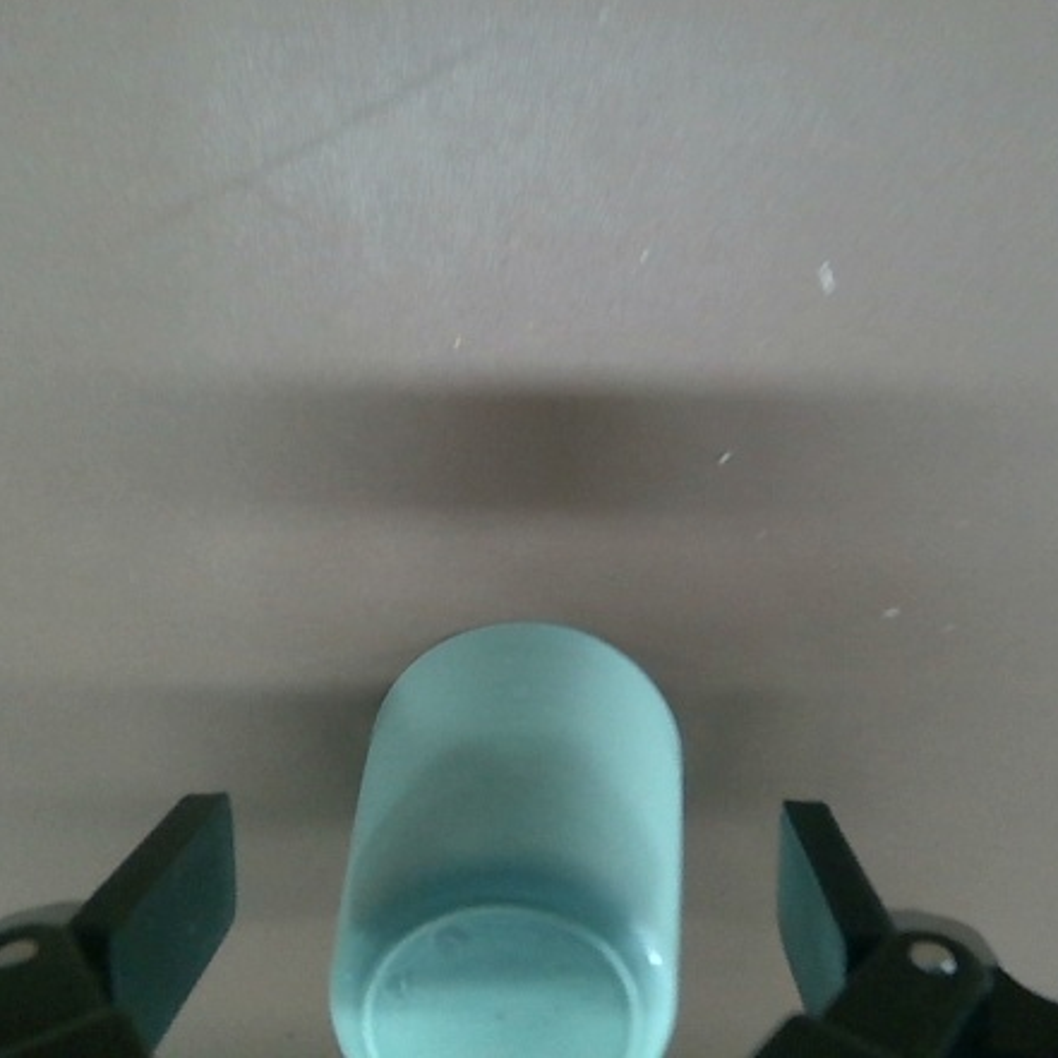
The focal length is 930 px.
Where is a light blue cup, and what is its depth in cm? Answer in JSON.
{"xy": [514, 867], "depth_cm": 14.5}
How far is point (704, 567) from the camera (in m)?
0.22
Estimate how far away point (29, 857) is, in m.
0.23
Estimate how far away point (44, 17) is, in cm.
19.2
